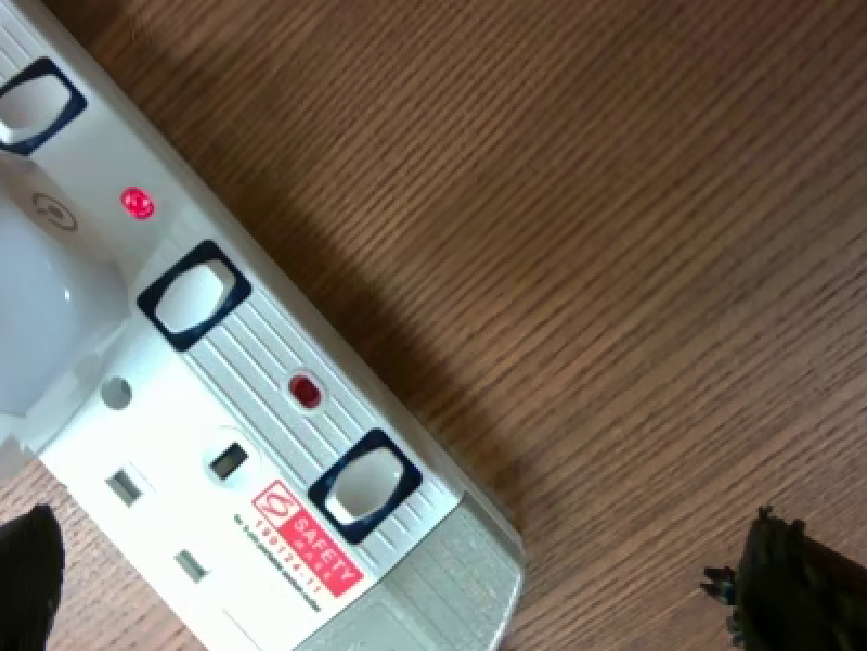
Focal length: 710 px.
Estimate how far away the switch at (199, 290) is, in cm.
14.7
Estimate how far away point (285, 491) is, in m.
0.15
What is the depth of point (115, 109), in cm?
15.4
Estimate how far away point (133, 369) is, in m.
0.15
